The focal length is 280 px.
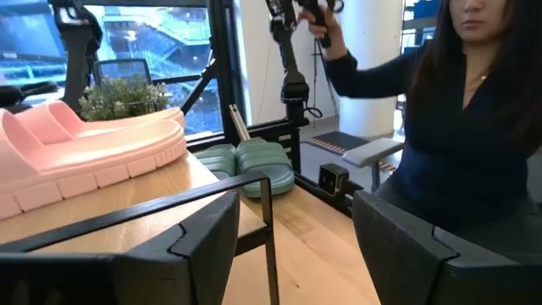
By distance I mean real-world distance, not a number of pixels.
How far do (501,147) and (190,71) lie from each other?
338.7 cm

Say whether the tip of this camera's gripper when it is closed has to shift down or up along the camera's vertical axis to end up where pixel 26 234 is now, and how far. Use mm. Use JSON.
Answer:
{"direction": "down", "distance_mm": 32}

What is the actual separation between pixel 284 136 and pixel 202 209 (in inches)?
33.56

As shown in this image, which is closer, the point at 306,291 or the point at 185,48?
the point at 306,291

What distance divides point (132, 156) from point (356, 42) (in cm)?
371.3

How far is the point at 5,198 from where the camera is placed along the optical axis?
0.179 meters

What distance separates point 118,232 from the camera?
0.145m

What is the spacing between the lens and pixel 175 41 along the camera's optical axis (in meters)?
3.232

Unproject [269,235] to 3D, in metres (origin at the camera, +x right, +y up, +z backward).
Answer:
(-0.002, -0.049, -0.168)

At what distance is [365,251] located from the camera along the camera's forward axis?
0.094m

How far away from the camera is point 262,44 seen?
3.101 meters

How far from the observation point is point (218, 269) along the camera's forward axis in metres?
0.074

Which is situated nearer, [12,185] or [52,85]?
[12,185]

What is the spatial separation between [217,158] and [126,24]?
319.1 centimetres

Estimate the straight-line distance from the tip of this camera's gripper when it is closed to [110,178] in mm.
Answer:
189

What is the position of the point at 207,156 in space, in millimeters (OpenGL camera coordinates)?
(-133, -2, -558)

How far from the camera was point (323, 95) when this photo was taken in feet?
12.204

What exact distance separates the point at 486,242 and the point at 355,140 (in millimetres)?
3184

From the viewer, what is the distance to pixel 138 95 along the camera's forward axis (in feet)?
1.766

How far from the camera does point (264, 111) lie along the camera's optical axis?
336.8 cm

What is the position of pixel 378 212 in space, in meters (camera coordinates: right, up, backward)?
(0.032, -0.017, -0.084)

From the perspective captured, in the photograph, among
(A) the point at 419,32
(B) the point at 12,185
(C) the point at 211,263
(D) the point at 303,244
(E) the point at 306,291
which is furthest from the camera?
(A) the point at 419,32

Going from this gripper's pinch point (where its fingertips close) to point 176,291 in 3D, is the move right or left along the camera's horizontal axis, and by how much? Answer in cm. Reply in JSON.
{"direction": "left", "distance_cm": 2.8}

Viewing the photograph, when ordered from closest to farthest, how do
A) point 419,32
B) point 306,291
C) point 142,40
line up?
point 306,291
point 142,40
point 419,32

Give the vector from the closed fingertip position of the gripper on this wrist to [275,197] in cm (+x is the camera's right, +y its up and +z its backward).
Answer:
(-0.6, -5.9, -39.4)

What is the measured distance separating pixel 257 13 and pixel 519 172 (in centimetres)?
304.2

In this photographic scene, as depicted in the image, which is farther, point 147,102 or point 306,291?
point 147,102
